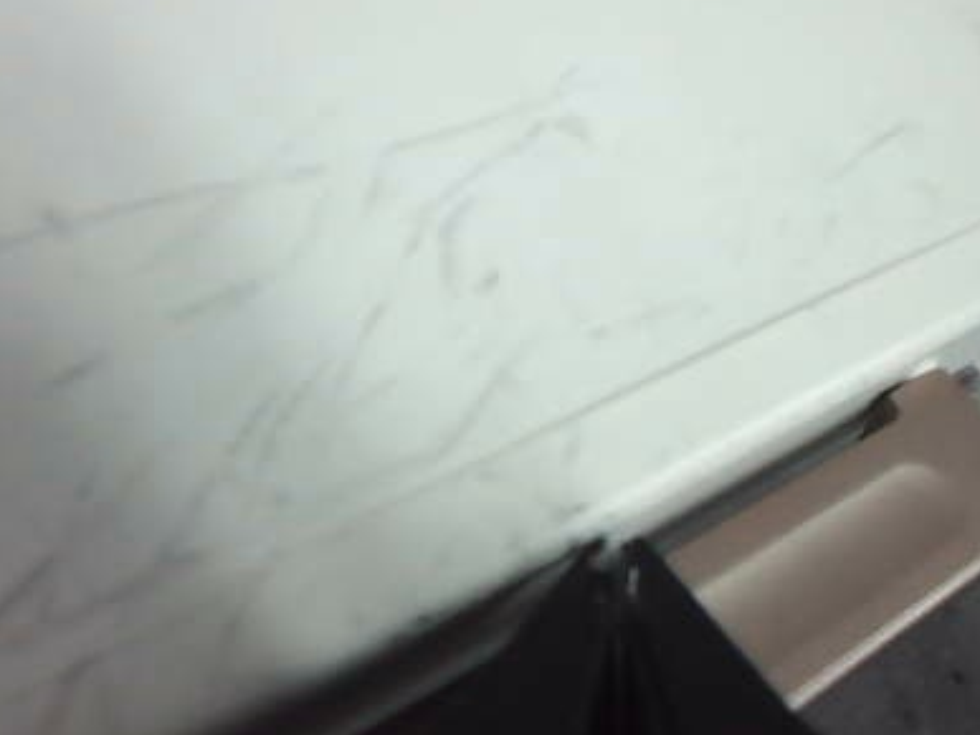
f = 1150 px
Which side would I find the handle on relative to my fingers, left or right?
Answer:
right
Report the handle's offset above or below the gripper's aim line in the tool frame. (in m) No need to be exact. Leave out the unit. Positive means down.
Answer:
0.01
